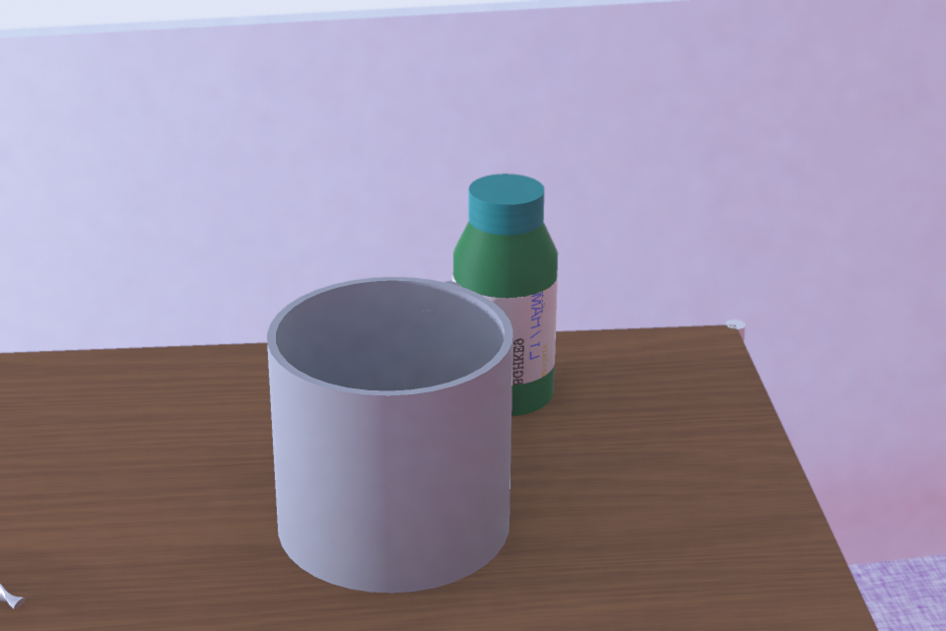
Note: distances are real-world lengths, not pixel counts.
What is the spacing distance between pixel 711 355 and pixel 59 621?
1.010ft

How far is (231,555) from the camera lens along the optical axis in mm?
628

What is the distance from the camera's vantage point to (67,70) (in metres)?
1.310

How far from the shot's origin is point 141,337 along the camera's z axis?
1.426m

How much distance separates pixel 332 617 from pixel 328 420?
0.070m

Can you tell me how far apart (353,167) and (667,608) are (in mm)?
835

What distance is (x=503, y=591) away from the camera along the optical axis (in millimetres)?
610

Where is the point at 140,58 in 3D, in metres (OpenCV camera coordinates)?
(-0.251, -0.194, 1.316)

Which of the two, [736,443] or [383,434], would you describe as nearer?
[383,434]

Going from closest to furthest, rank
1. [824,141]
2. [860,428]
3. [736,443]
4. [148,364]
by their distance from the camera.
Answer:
1. [736,443]
2. [148,364]
3. [824,141]
4. [860,428]

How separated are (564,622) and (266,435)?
16.5 centimetres

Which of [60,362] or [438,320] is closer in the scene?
[438,320]

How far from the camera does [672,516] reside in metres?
0.651

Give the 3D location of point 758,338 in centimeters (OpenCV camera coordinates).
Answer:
(25.2, 2.0, 154.0)

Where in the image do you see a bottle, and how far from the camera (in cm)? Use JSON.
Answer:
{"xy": [514, 276], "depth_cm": 68.3}

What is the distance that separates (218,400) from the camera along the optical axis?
723mm

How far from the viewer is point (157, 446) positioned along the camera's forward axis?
692 mm

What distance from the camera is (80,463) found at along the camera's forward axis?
26.78 inches
